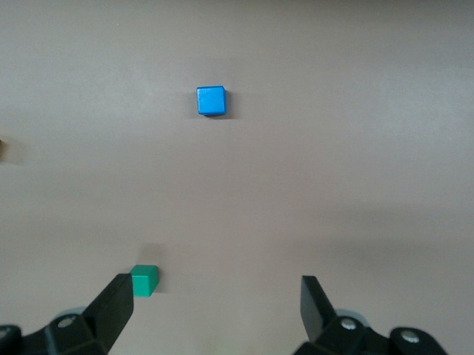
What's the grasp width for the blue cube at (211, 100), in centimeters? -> It's about 5.6 cm across.
